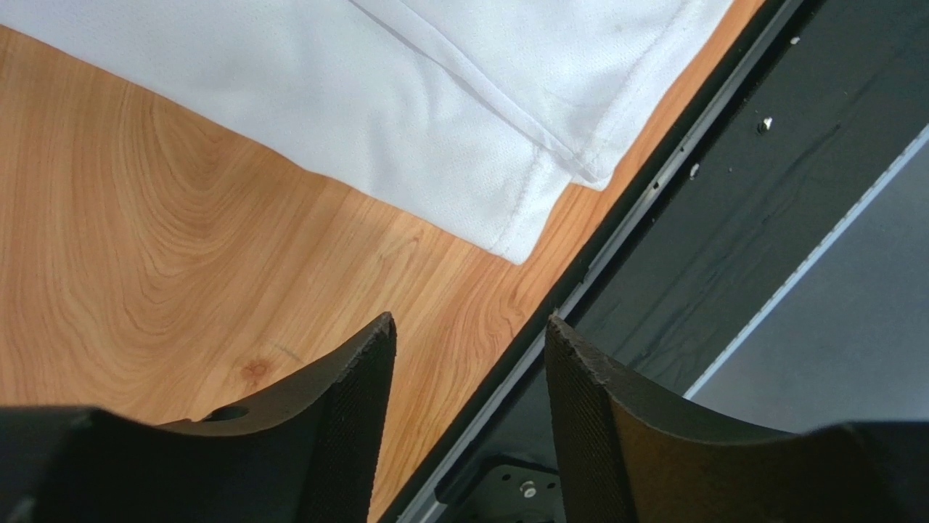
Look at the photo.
gripper advance to level with the white cloth @ (x=453, y=102)	9 centimeters
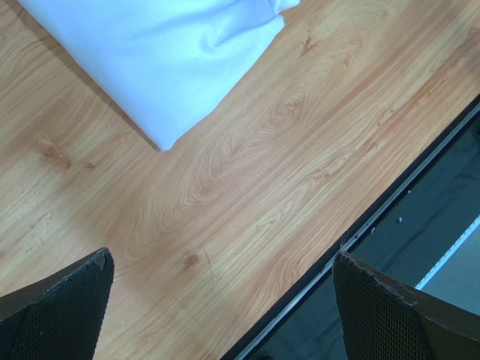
gripper advance to level with the white cloth @ (x=167, y=50)	24 centimeters
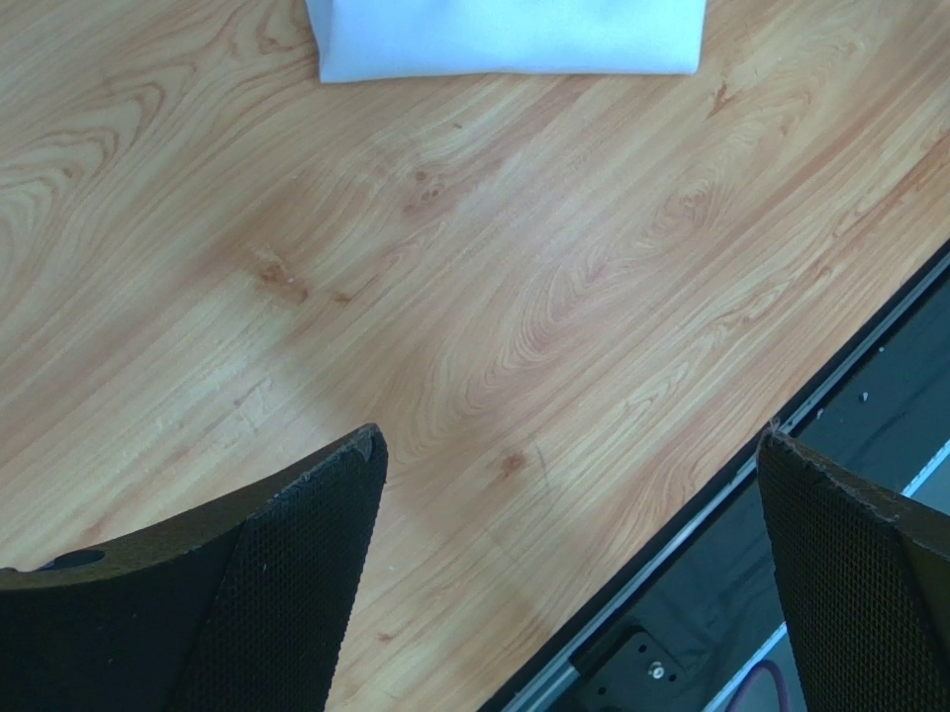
gripper advance to level with the white cloth @ (x=385, y=38)	25 centimeters
